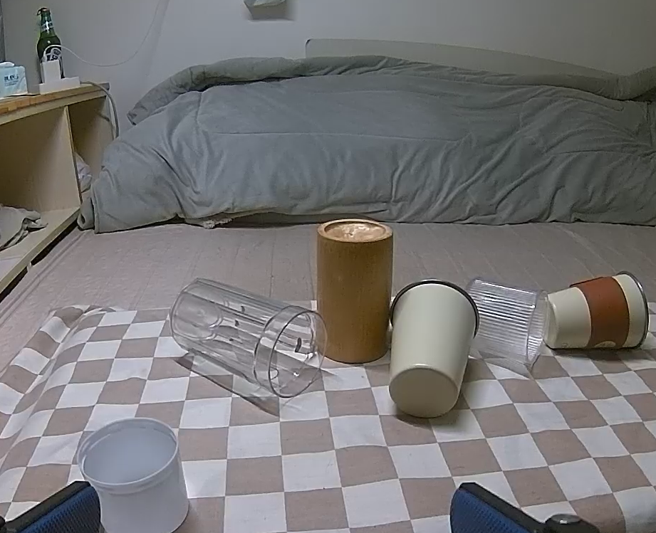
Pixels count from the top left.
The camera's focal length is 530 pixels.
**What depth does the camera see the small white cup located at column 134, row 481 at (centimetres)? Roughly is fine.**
26 centimetres

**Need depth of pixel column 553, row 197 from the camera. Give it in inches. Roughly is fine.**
47 inches

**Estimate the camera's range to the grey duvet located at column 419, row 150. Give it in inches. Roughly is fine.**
46 inches

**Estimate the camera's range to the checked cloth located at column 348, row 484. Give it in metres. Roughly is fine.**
0.34 metres

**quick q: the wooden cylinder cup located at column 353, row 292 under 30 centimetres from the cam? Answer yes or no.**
no

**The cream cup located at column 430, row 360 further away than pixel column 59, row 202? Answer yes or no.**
no

